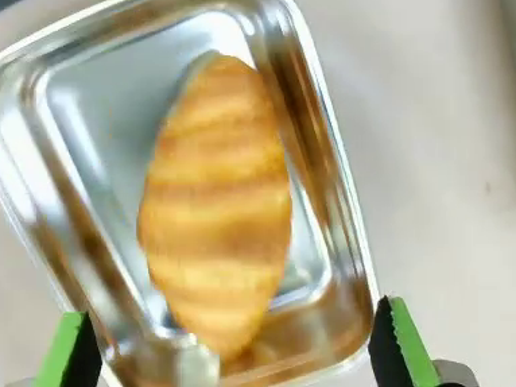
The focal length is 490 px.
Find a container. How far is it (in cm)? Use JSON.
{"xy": [104, 108], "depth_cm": 22.0}
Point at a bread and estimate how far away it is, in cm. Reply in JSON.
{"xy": [214, 204], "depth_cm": 19.5}
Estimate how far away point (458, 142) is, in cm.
22.9
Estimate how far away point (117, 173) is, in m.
0.231
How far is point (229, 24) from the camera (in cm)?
20.7
